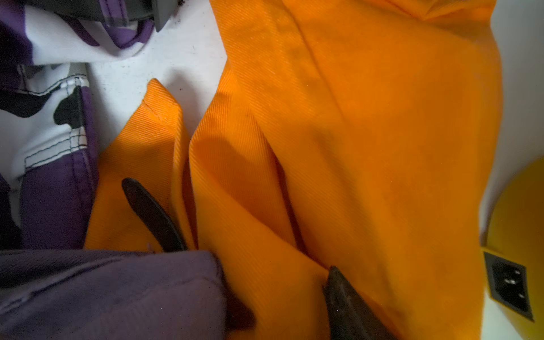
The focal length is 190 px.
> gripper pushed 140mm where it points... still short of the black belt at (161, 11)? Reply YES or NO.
NO
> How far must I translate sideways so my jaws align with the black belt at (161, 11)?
Left 0.073m
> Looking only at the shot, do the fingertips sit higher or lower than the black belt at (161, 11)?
Lower
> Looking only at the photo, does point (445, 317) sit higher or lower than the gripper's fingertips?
Lower
